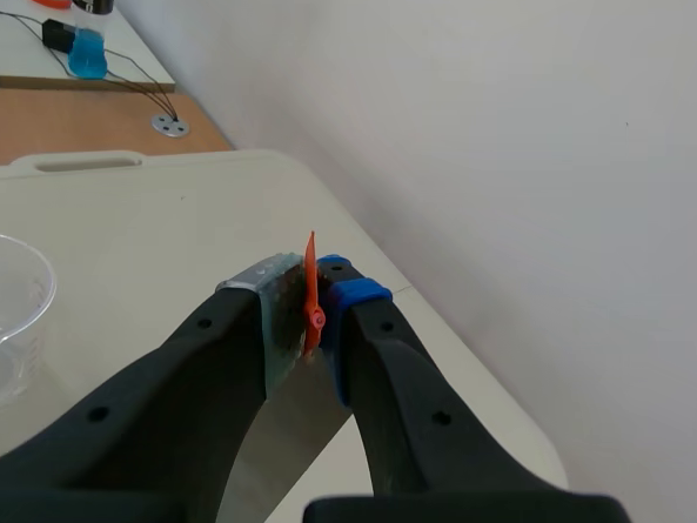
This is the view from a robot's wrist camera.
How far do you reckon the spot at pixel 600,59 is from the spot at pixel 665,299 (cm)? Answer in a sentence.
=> Going straight from the spot at pixel 600,59 to the spot at pixel 665,299 covers 27.4 centimeters.
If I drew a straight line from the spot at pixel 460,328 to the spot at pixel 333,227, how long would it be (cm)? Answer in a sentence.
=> The Euclidean distance from the spot at pixel 460,328 to the spot at pixel 333,227 measures 27.2 centimeters.
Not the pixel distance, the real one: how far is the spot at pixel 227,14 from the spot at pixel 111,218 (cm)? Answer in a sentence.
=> Measured in 3D, the distance from the spot at pixel 227,14 to the spot at pixel 111,218 is 61.6 centimeters.
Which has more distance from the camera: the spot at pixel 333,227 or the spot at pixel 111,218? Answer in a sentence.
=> Between the spot at pixel 111,218 and the spot at pixel 333,227, the one lying at greater depth is the spot at pixel 333,227.
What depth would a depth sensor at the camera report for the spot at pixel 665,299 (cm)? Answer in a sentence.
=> The camera sees the spot at pixel 665,299 at a depth of 50.5 centimeters.
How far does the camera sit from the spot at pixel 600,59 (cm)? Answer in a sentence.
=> The spot at pixel 600,59 sits 48.5 centimeters from the camera.
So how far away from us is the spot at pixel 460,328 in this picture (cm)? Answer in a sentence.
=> Relative to the camera, the spot at pixel 460,328 sits at a depth of 70.8 centimeters.
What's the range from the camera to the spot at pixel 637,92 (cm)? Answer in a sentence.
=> From the lens, the spot at pixel 637,92 is about 47.1 centimeters away.
